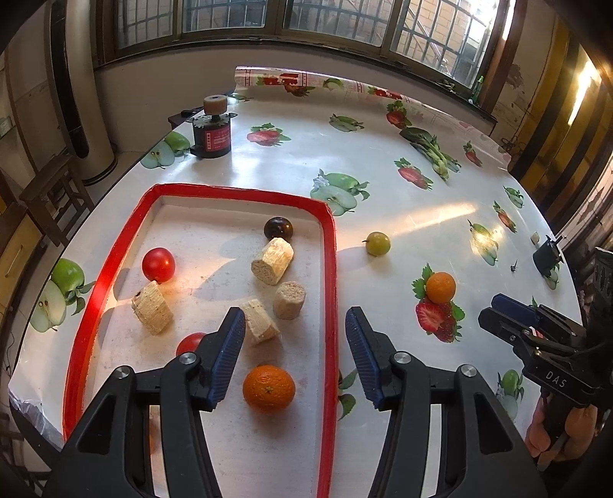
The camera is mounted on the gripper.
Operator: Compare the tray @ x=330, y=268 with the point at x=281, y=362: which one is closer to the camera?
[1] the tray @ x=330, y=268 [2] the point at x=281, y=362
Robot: 2
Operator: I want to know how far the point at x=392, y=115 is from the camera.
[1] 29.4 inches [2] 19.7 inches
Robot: 2
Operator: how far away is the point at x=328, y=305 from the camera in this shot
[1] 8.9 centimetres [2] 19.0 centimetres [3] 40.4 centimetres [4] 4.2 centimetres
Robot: 2
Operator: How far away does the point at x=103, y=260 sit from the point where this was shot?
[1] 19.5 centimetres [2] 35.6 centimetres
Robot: 1
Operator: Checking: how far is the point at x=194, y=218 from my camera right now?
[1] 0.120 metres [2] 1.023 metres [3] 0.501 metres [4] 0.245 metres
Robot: 4
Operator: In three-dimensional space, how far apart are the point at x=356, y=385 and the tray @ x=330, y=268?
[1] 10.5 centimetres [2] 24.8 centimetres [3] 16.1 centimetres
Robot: 1
